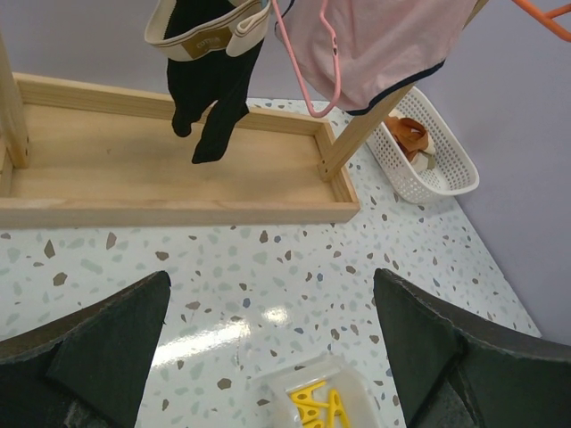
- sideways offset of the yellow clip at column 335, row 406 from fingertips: Right by 3 in
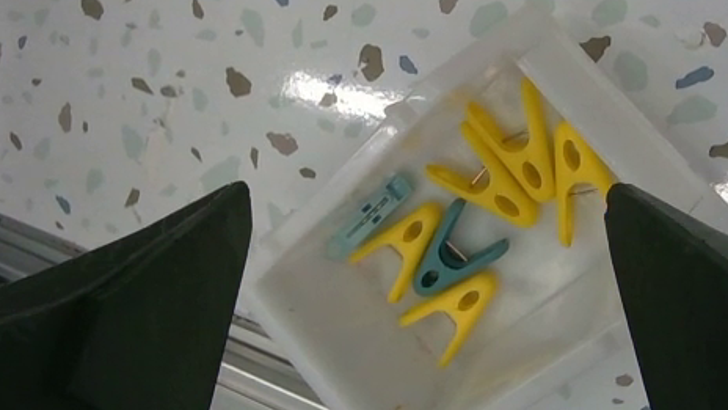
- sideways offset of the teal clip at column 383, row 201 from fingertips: Left by 1 in
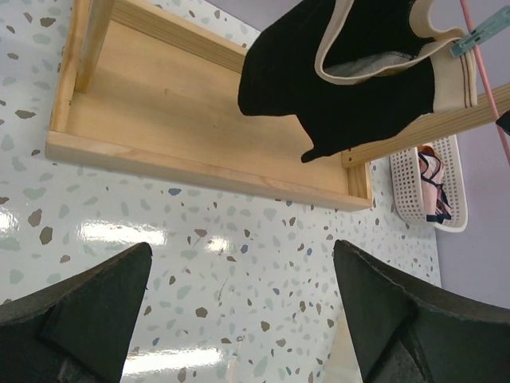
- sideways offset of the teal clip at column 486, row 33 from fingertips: Right by 8 in
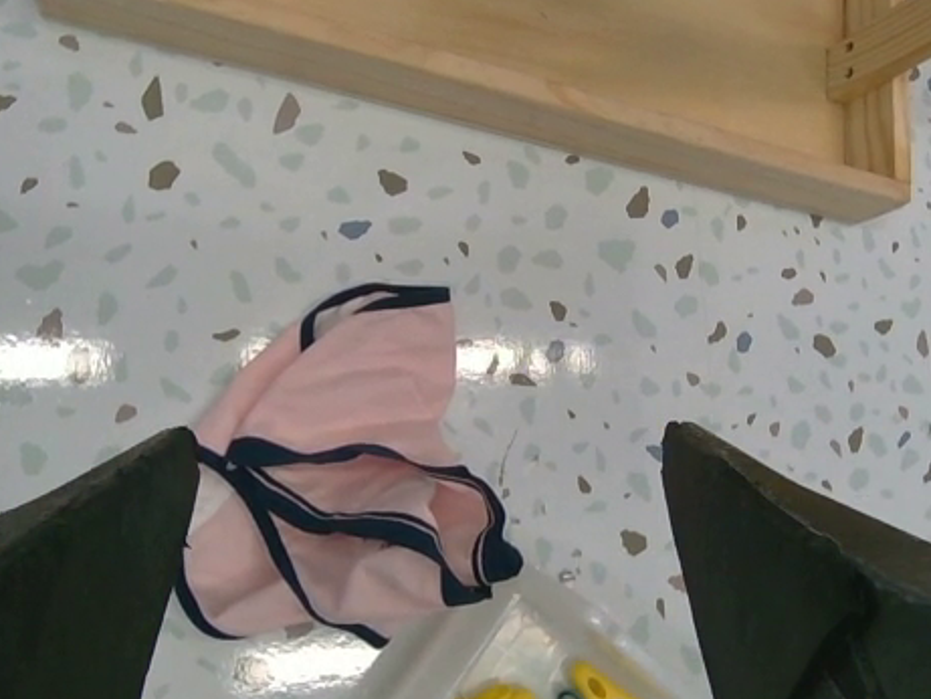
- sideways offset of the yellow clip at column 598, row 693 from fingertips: Right by 3 in
